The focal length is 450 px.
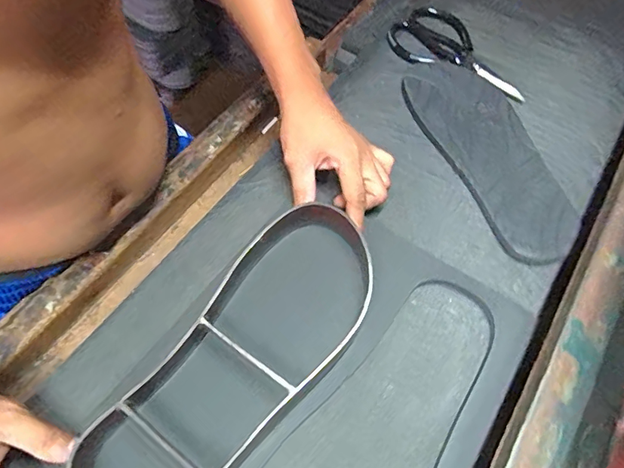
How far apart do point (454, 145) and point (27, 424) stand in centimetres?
46.5

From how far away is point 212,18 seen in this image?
168.6 cm

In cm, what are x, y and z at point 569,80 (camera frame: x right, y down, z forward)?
(33.2, -19.6, 56.2)

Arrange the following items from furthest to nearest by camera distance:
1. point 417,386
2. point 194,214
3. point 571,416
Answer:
1. point 194,214
2. point 417,386
3. point 571,416

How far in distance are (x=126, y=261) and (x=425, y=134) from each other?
0.360 m

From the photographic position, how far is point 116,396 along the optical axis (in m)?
0.384

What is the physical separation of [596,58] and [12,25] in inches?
25.09

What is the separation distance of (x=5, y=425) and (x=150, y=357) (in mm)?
107

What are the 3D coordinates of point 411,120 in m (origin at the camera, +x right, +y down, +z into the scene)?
(0.119, -0.133, 0.526)

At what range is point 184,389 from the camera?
0.369 meters

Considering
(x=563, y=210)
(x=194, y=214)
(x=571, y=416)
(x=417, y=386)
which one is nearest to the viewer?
(x=571, y=416)

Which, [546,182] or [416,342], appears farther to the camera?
[546,182]

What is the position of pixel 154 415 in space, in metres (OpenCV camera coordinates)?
(-0.122, 0.143, 0.357)

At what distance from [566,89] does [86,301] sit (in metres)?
0.612

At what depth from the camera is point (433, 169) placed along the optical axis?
493mm

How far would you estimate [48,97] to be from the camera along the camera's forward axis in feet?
0.985

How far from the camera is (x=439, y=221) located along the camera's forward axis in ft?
1.505

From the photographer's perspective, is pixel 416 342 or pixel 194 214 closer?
pixel 416 342

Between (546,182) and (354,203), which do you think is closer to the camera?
(354,203)

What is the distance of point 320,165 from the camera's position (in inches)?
17.19

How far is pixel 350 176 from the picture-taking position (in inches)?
16.61

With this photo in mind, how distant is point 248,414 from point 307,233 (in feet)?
0.537

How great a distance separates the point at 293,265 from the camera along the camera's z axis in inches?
16.38
